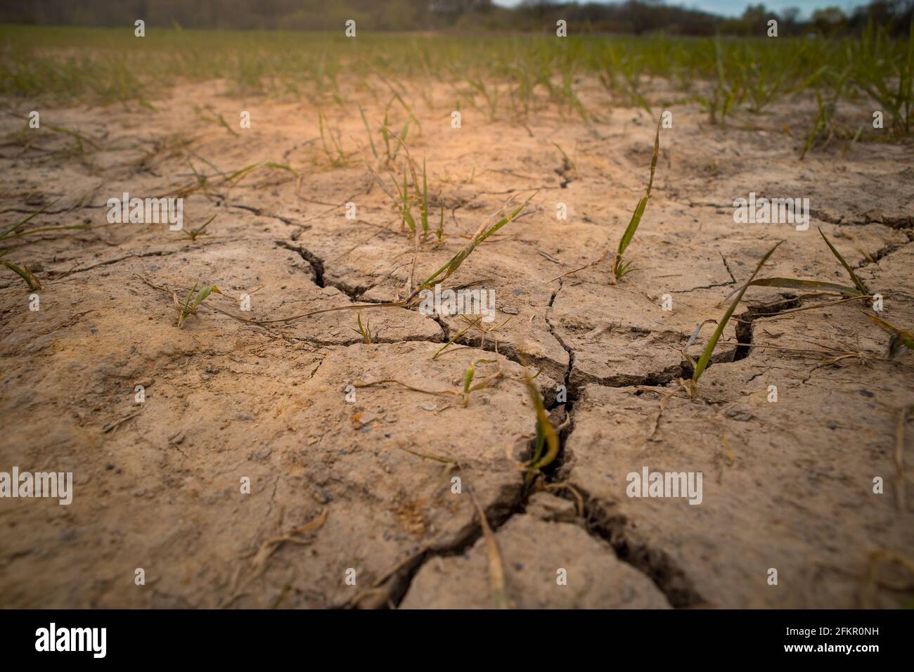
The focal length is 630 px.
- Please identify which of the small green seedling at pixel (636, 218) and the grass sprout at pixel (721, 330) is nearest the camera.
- the grass sprout
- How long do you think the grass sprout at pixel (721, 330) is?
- 3.8 inches
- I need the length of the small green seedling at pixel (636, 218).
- 4.6 inches
